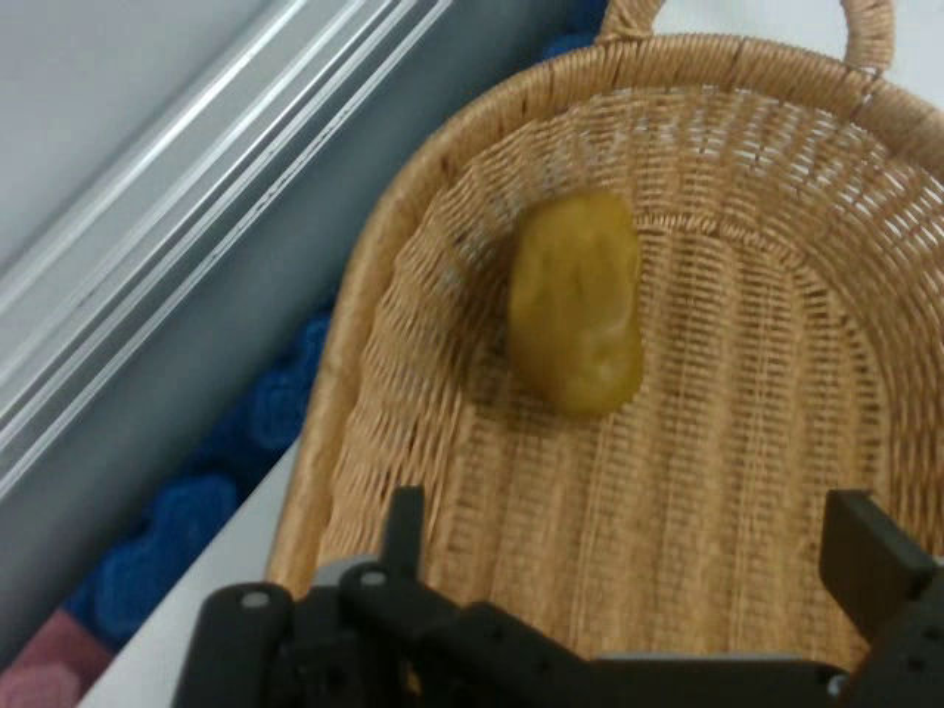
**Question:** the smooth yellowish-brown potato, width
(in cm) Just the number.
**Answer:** 5.0

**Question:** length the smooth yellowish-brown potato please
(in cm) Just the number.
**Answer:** 9.1

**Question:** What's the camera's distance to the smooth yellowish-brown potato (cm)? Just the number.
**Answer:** 33.6

